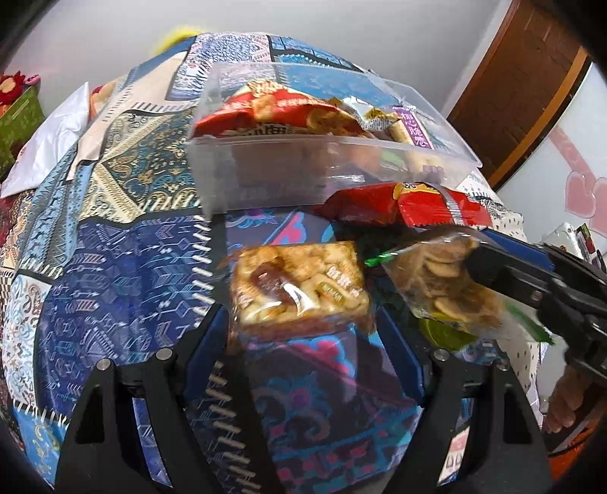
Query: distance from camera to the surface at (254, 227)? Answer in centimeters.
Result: 17.2 cm.
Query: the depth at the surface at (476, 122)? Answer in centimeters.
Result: 135.5 cm.
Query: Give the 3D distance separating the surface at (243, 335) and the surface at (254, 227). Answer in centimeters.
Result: 8.1 cm.
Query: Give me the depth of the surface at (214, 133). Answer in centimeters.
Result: 10.7 cm.
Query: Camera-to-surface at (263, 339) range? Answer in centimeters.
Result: 12.0 cm.
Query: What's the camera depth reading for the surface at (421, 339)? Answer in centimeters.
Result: 7.8 cm.
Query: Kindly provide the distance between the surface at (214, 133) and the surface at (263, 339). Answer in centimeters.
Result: 11.4 cm.
